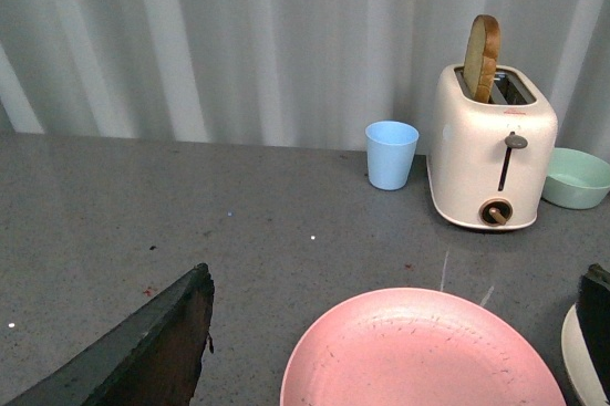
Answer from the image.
Which way should you move, and how far in each direction, so you point directly at the pink round matte plate at (426, 375)?
[A] 6 centimetres left and 28 centimetres down [B] 6 centimetres right and 28 centimetres down [C] 6 centimetres left and 28 centimetres up [D] 6 centimetres right and 28 centimetres up
B
fingertips to the pink round matte plate at (426, 375), forward component along the approach axis only?
[A] 18 centimetres [B] 10 centimetres
A
